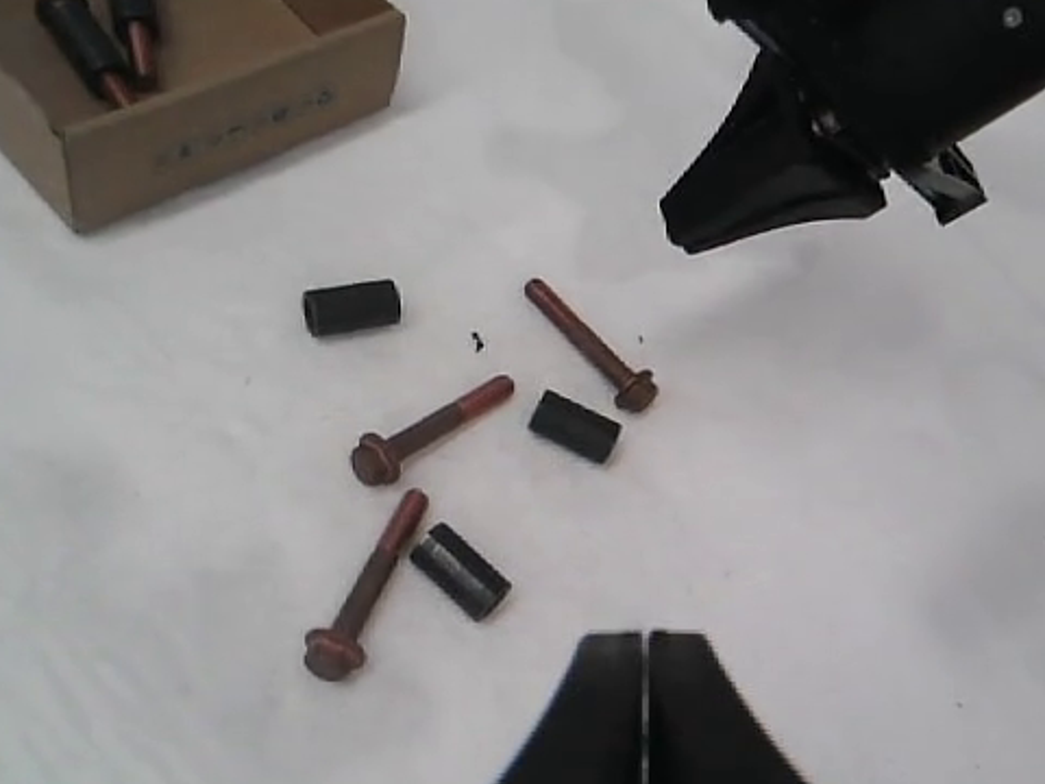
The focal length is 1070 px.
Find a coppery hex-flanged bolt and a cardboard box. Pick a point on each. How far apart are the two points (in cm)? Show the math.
Coppery hex-flanged bolt: pixel (638, 390), depth ≈ 42.9 cm
Cardboard box: pixel (286, 90), depth ≈ 41.8 cm
Gap in the image plane ≈ 17.9 cm
Depth gap = 42.9 − 41.8 = 1.1 cm
Total distance = √(gap in the image plane² + depth gap²) = √(17.9² + 1.1²) = 17.9 cm
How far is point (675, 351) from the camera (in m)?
0.46
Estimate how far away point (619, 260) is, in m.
0.48
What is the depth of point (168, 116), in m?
0.38
